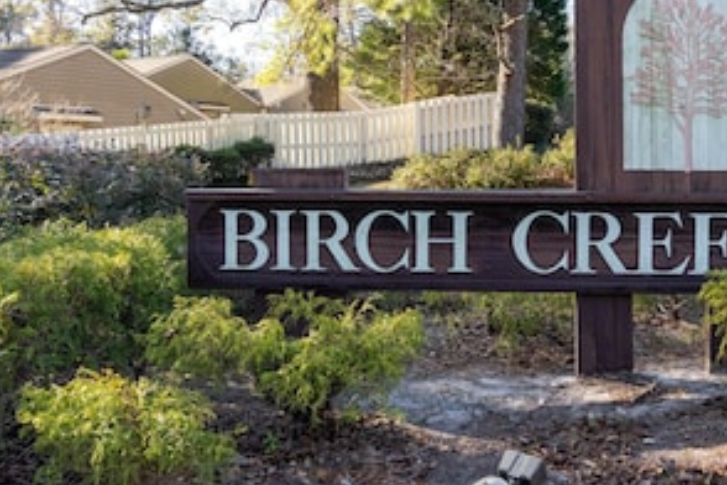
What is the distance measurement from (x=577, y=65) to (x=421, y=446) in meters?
1.88

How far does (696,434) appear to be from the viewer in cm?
287

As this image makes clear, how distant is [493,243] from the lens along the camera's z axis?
12.1ft

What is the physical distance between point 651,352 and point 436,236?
1.43 metres

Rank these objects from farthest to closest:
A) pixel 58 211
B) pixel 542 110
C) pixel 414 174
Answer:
pixel 542 110
pixel 414 174
pixel 58 211

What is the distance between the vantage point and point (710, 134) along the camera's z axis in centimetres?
345

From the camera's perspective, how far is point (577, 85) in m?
3.64

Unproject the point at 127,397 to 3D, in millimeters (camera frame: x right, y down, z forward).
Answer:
(-594, 389, 2299)

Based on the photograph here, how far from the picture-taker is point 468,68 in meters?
17.2

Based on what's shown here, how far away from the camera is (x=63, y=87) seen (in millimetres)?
21284

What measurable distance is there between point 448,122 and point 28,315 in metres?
11.4

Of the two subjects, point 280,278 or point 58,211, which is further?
point 58,211

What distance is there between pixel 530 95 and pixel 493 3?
2.16 meters

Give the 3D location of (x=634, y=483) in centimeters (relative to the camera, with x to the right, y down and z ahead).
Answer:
(87, 77, 250)

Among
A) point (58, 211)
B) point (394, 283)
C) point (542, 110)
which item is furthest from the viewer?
point (542, 110)

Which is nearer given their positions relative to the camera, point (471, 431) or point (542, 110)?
point (471, 431)

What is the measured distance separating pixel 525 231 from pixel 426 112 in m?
10.1

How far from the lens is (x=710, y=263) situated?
3.42 m

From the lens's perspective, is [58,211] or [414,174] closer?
[58,211]

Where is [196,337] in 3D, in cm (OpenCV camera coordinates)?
(-53, 30, 287)

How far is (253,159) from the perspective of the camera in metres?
11.9

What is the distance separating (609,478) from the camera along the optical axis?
8.41 feet

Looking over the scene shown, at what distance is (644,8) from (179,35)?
40.3 metres
